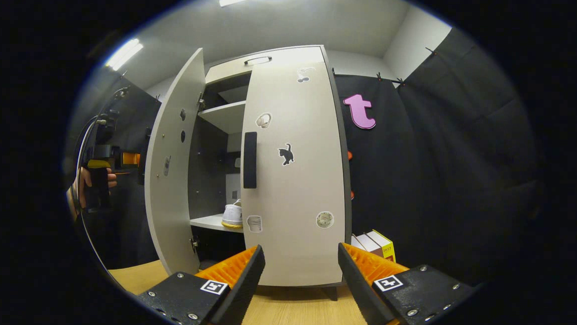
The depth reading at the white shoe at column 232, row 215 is 41.6 centimetres.
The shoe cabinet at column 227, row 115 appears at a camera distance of 58.5 centimetres.
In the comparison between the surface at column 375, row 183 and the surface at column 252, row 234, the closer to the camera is the surface at column 252, row 234.
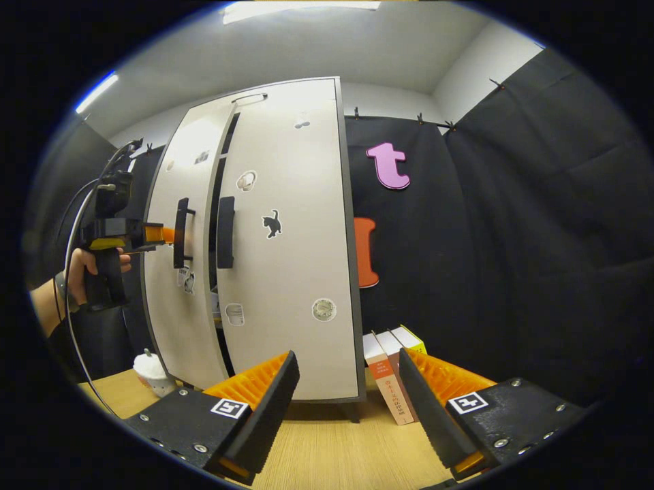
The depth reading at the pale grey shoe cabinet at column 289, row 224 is 39.3 centimetres.
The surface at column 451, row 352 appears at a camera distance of 73.6 centimetres.
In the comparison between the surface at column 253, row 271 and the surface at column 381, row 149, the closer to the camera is the surface at column 253, row 271.
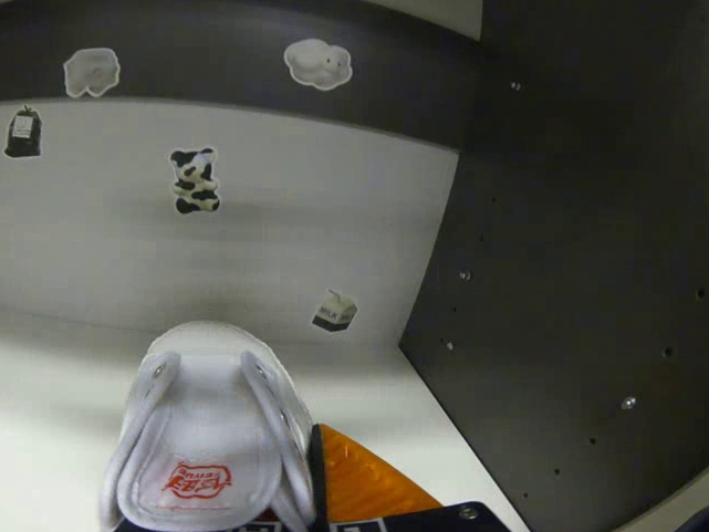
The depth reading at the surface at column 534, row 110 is 19.6 centimetres.
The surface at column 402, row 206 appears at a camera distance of 28.4 centimetres.
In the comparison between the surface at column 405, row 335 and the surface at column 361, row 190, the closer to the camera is the surface at column 361, row 190.
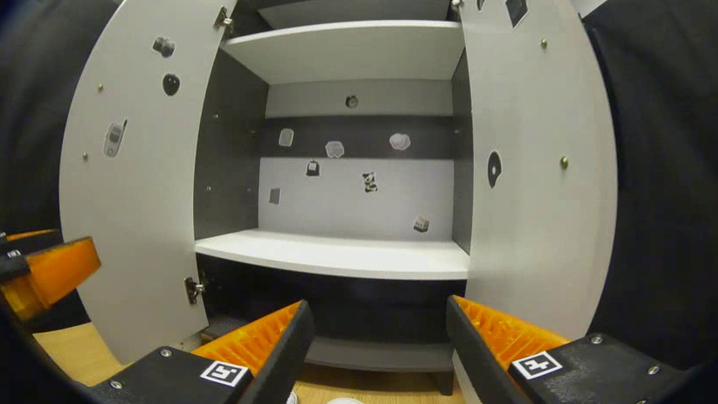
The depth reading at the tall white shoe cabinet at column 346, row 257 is 46.6 centimetres.
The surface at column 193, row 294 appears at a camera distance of 40.9 centimetres.
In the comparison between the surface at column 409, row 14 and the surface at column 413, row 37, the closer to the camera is the surface at column 413, row 37.
